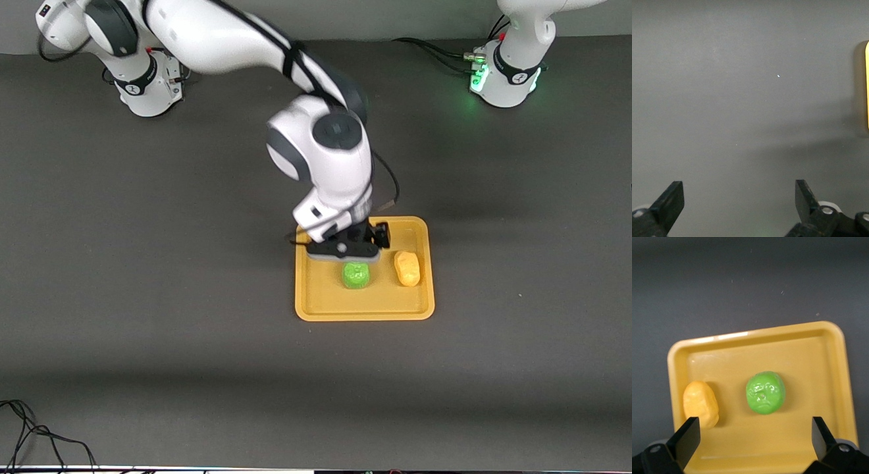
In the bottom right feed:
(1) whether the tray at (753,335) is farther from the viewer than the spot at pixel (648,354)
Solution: nope
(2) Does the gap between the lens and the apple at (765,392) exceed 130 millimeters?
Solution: yep
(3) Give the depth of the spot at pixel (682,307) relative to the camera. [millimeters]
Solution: Maybe 405 millimeters.
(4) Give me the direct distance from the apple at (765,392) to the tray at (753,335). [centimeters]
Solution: Estimated: 11.1 centimeters.
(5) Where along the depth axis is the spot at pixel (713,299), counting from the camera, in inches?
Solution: It's about 15.5 inches away.
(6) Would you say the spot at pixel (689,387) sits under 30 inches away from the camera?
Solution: yep
